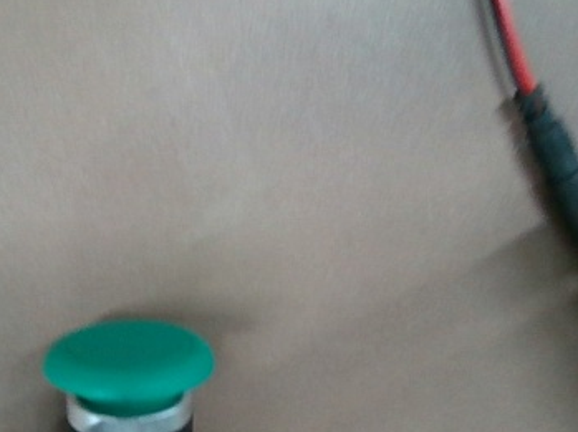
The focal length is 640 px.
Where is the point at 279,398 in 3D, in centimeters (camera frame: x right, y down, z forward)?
(-0.3, 4.9, 17.1)

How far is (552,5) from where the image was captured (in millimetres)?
176

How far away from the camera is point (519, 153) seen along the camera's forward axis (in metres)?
0.18

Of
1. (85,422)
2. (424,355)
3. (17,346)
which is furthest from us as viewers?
(424,355)

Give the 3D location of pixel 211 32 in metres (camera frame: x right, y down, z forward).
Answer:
(-0.019, -0.044, 0.158)

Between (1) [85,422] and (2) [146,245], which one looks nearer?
(1) [85,422]

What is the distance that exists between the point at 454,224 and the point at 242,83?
0.07m

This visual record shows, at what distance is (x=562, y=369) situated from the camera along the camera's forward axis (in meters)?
0.19

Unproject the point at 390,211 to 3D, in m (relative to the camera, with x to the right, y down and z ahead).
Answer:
(0.026, -0.001, 0.172)

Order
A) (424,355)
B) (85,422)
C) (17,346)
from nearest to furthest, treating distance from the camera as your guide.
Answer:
(85,422)
(17,346)
(424,355)

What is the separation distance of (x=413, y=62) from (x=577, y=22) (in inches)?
1.77

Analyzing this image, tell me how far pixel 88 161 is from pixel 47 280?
1.25 inches

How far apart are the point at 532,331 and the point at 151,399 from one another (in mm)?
109

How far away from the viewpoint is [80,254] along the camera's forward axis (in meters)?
0.16

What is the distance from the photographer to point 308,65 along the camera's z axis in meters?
0.16

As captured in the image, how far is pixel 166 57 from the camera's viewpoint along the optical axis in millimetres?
156

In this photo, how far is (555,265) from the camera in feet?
0.60

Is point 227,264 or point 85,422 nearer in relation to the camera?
point 85,422

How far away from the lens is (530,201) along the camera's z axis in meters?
0.18

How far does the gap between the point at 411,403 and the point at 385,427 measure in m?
0.01

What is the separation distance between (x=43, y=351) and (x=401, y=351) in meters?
0.10

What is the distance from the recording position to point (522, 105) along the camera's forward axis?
0.574 feet

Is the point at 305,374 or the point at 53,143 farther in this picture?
the point at 305,374
